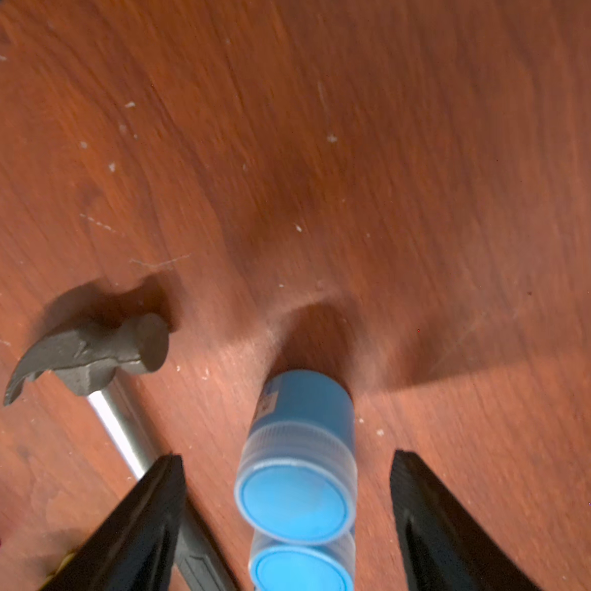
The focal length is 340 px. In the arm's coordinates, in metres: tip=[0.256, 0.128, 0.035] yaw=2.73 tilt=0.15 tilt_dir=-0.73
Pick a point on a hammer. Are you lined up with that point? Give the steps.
Hammer: at (93, 356)
Going straight down, the gripper lands at: (291, 475)
Offset right in the picture ~ -0.061 m
Offset up in the picture ~ 0.023 m
Picture right, in the arm's axes = (cos(yaw), sin(yaw)) = (cos(2.73), sin(2.73)) = (-0.916, 0.400)
Picture up, in the arm's axes = (-sin(yaw), cos(yaw)) = (-0.400, -0.916)
Move = offset right * picture right + offset up * picture up = -0.061 * (-0.916, 0.400) + 0.023 * (-0.400, -0.916) = (0.047, -0.045) m
Target = tip + move = (0.256, 0.128) + (0.047, -0.045) = (0.303, 0.083) m
Distance to move = sqrt(0.047**2 + (-0.045)**2) = 0.065 m
Lined up (within 0.02 m)? 0.065 >= 0.02, so no
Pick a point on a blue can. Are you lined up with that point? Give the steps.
Blue can: at (301, 408)
Going straight down, the gripper lands at: (291, 475)
Offset right in the picture ~ 0.002 m
Offset up in the picture ~ 0.016 m
Picture right, in the arm's axes = (cos(yaw), sin(yaw)) = (cos(2.73), sin(2.73)) = (-0.916, 0.400)
Picture up, in the arm's axes = (-sin(yaw), cos(yaw)) = (-0.400, -0.916)
Move = offset right * picture right + offset up * picture up = 0.002 * (-0.916, 0.400) + 0.016 * (-0.400, -0.916) = (-0.008, -0.014) m
Target = tip + move = (0.256, 0.128) + (-0.008, -0.014) = (0.248, 0.114) m
Distance to move = sqrt((-0.008)**2 + (-0.014)**2) = 0.016 m
Lined up (within 0.02 m)? 0.016 < 0.02, so yes
